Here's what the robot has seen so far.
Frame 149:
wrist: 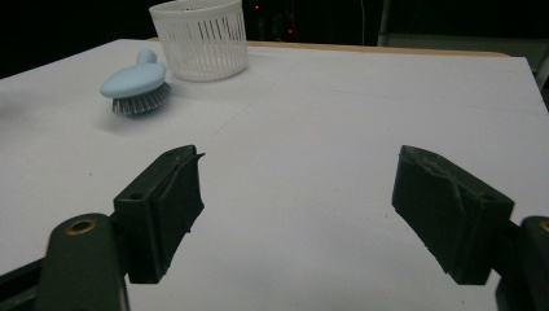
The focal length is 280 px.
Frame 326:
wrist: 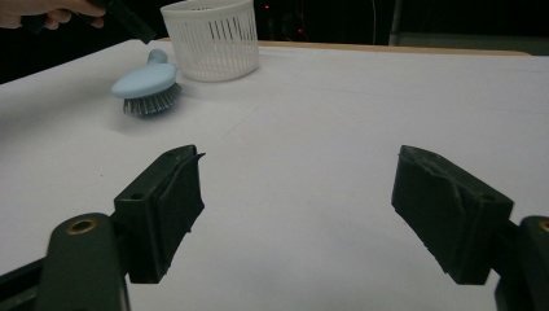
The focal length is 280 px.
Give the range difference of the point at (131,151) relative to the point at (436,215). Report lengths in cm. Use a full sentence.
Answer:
Along the optical axis, the point at (131,151) lies beyond the point at (436,215) by 19.2 centimeters.
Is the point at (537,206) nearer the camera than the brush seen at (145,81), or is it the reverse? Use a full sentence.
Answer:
Comparing the point at (537,206) and the brush seen at (145,81), the smaller distance from the camera belongs to the point at (537,206).
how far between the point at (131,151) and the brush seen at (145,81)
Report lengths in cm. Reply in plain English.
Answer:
Straight-line distance, the point at (131,151) to the brush seen at (145,81): 8.1 centimeters.
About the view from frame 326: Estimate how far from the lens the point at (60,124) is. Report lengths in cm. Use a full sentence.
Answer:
In camera coordinates, the point at (60,124) has a depth of 34.1 centimeters.
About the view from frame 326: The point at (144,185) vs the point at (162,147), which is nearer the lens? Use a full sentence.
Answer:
Of the point at (144,185) and the point at (162,147), nearest the camera position is the point at (144,185).
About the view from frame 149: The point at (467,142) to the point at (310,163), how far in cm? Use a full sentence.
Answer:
Taking depth into account, the point at (467,142) and the point at (310,163) are 13.6 centimeters apart.
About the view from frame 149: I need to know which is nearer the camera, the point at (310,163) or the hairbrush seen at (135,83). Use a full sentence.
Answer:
For the point at (310,163) versus the hairbrush seen at (135,83), closer to the camera is the point at (310,163).
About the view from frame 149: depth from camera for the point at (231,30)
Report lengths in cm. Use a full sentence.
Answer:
The distance from the camera to the point at (231,30) is 37.0 centimeters.
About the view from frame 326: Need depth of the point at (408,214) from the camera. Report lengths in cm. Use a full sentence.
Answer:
Seen from the camera, the point at (408,214) lies at a depth of 9.3 centimeters.
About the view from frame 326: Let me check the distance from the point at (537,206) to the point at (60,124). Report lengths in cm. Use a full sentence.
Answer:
The direct distance between the point at (537,206) and the point at (60,124) works out to 46.2 centimeters.
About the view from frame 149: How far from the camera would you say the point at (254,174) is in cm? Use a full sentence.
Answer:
The distance from the camera to the point at (254,174) is 22.7 centimeters.
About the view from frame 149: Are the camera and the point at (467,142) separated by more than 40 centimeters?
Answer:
nope
